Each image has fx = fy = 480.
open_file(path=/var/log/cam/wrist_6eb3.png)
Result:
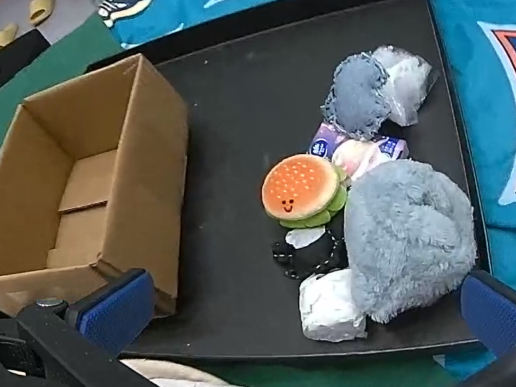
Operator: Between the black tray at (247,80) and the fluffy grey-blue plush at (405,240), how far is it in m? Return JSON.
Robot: {"value_m": 0.275}
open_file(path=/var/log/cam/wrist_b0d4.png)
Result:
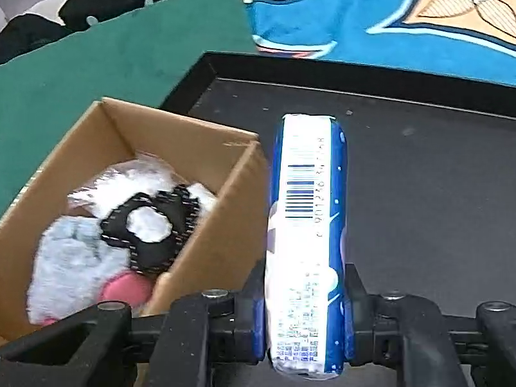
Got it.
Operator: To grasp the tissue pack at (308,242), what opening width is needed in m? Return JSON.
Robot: {"value_m": 0.018}
